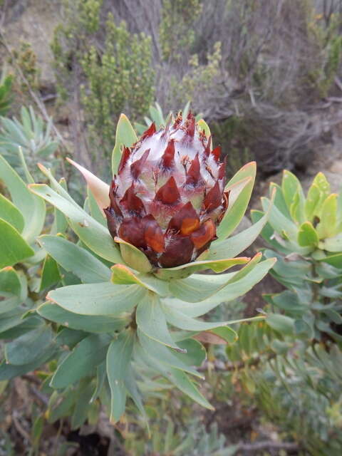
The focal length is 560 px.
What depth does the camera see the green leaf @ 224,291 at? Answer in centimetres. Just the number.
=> 30.7
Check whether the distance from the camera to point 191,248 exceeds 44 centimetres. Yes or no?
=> no
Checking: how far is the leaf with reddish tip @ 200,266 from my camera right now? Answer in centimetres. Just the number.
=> 28.0
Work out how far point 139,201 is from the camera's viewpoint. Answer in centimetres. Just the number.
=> 27.3
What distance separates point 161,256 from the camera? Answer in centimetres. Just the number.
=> 28.3
